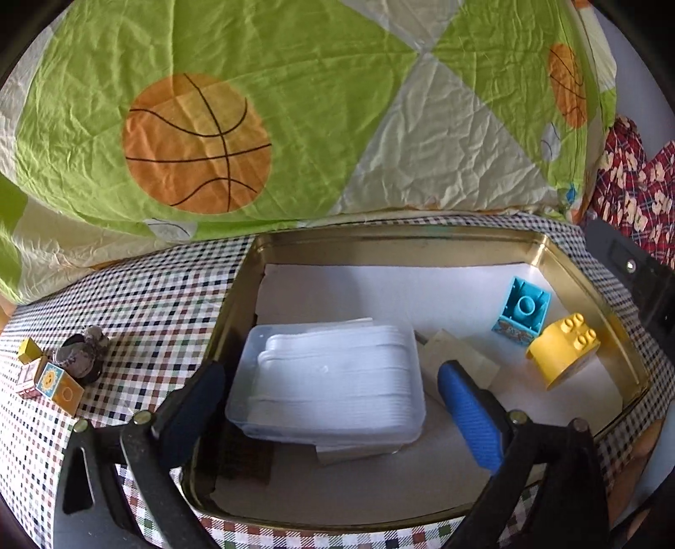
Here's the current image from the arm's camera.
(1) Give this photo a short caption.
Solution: Gripper reaching around a plastic box
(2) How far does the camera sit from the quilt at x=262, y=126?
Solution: 20.0 centimetres.
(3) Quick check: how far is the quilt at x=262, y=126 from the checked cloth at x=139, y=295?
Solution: 21.9 centimetres.
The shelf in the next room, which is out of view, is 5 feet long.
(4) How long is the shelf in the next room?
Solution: 5 feet
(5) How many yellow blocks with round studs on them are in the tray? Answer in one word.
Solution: One
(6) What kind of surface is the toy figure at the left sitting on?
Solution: A checked cloth
